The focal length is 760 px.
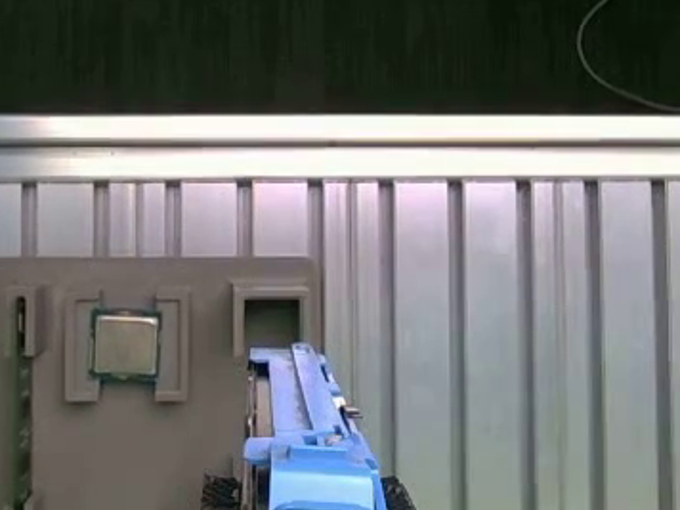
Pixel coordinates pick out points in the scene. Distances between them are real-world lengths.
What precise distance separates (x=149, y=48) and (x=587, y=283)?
933 millimetres

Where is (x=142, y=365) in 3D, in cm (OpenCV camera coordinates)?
(-10.3, 5.7, 39.2)

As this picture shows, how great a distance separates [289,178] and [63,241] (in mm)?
129

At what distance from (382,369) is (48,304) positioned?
18.6 cm

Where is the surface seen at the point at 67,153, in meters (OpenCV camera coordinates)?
(-0.150, -0.056, 0.401)

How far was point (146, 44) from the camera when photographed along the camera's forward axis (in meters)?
1.19

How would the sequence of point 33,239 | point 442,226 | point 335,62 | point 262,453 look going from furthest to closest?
point 335,62
point 442,226
point 33,239
point 262,453

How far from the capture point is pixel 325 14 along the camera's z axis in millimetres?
1225

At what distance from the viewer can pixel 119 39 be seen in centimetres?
117.9

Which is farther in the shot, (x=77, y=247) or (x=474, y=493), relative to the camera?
(x=474, y=493)

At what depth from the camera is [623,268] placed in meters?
0.45

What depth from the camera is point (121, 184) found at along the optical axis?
15.96 inches

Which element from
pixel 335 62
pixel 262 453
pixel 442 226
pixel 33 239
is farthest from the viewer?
pixel 335 62

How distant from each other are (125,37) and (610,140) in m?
0.94

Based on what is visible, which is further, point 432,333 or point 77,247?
point 432,333

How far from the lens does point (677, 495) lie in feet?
1.52

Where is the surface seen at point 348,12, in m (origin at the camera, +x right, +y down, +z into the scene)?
(0.014, -0.403, 1.231)

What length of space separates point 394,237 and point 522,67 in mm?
943

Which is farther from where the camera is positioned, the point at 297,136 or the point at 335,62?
the point at 335,62

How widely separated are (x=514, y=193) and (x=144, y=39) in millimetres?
910

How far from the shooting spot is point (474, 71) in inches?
49.90

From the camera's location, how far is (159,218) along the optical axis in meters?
0.41

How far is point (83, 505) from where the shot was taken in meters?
0.40
